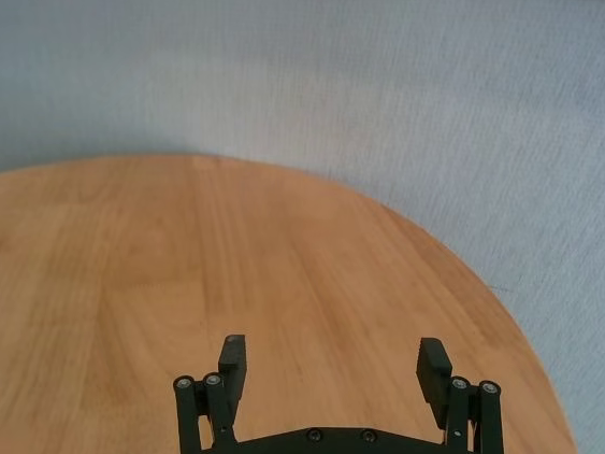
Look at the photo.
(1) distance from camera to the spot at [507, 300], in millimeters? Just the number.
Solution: 542
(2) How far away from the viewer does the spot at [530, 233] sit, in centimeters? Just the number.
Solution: 48.9
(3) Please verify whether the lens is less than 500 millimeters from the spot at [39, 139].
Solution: Nope.
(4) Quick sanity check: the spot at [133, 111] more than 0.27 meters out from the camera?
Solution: Yep.
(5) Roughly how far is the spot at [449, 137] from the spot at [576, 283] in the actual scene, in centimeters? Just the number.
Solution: 24.4
